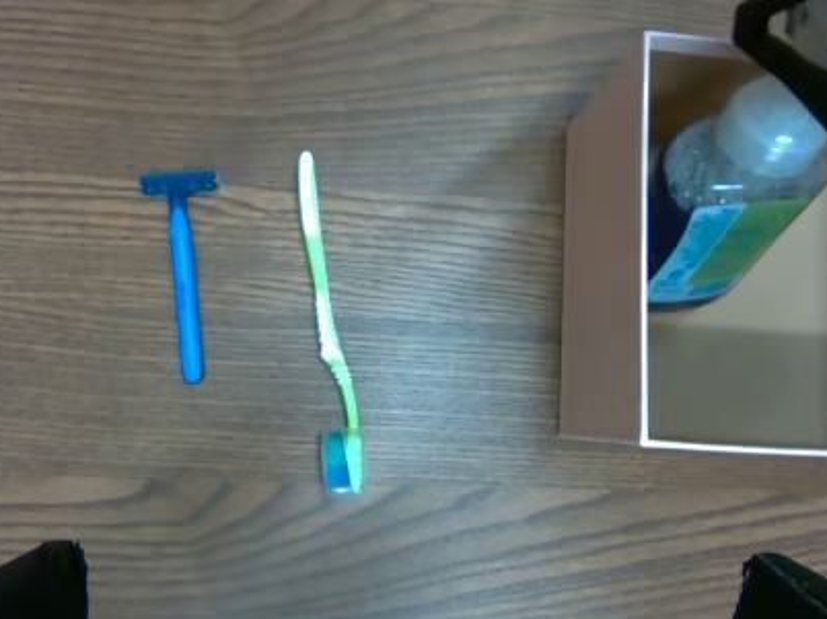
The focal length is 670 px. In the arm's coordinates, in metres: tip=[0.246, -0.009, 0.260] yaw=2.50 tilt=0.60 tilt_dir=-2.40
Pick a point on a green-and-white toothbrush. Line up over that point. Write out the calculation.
Green-and-white toothbrush: at (342, 441)
Spot straight below the gripper: (348, 465)
Error right in the picture ≈ -0.003 m
Error up in the picture ≈ 0.013 m
Picture right, in the arm's axes = (cos(yaw), sin(yaw)) = (cos(2.50), sin(2.50)) = (-0.801, 0.598)
Picture up, in the arm's axes = (-sin(yaw), cos(yaw)) = (-0.598, -0.801)
Move = error right × picture right + error up × picture up = -0.003 × (-0.801, 0.598) + 0.013 × (-0.598, -0.801) = (-0.005, -0.012) m
Goal = tip + move = (0.246, -0.009) + (-0.005, -0.012) = (0.241, -0.021) m
Distance to move = √((-0.005)² + (-0.012)²) = 0.013 m
Lined up before moving (within 0.02 m)? 0.013 < 0.02, so yes
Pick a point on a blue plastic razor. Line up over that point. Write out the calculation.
Blue plastic razor: at (177, 186)
Spot straight below the gripper: (348, 465)
Error right in the picture ≈ -0.097 m
Error up in the picture ≈ 0.148 m
Picture right, in the arm's axes = (cos(yaw), sin(yaw)) = (cos(2.50), sin(2.50)) = (-0.801, 0.598)
Picture up, in the arm's axes = (-sin(yaw), cos(yaw)) = (-0.598, -0.801)
Move = error right × picture right + error up × picture up = -0.097 × (-0.801, 0.598) + 0.148 × (-0.598, -0.801) = (-0.011, -0.177) m
Goal = tip + move = (0.246, -0.009) + (-0.011, -0.177) = (0.235, -0.186) m
Distance to move = √((-0.011)² + (-0.177)²) = 0.177 m
Lined up before moving (within 0.02 m)? 0.177 ≥ 0.02, so no
